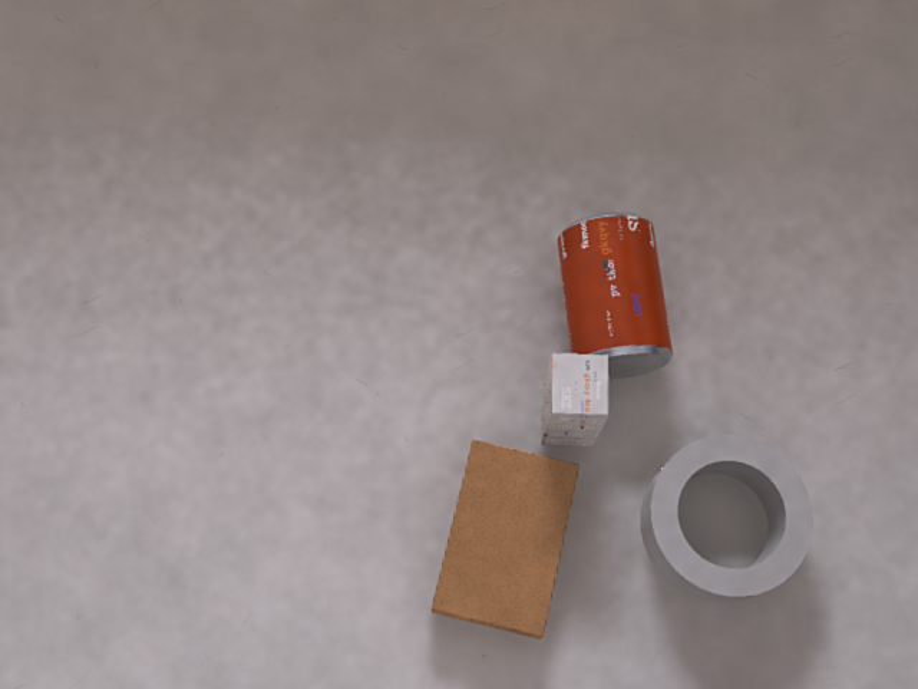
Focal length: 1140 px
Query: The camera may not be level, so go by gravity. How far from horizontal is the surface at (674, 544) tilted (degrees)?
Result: 0 deg
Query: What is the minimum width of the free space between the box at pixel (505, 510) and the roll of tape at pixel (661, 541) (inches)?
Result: 2.1 inches
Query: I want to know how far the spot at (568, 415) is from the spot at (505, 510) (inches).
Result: 3.6 inches
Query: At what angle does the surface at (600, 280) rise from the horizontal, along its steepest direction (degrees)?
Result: 23 deg
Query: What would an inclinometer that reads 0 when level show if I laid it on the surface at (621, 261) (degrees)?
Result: 4 deg
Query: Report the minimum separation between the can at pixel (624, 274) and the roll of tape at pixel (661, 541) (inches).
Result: 2.5 inches
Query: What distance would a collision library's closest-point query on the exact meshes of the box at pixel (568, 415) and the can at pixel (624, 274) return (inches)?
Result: 0.2 inches
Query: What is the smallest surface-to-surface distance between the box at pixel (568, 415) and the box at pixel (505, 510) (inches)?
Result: 0.6 inches
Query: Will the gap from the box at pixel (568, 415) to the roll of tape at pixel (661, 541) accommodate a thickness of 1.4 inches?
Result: yes
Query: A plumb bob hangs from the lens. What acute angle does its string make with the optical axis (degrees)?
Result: 17 deg
